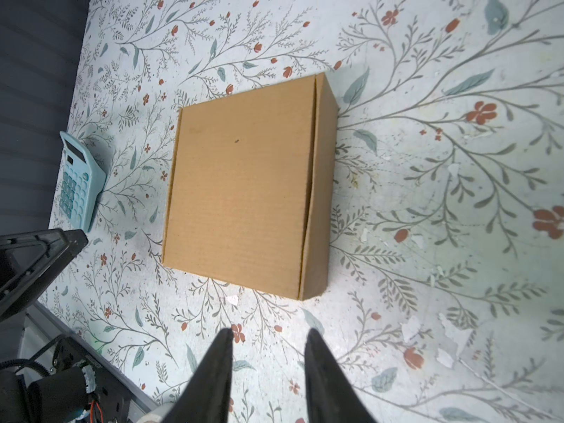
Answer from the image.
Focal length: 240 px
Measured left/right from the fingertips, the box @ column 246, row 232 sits 20 millimetres left.
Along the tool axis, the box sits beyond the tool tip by 95 millimetres.
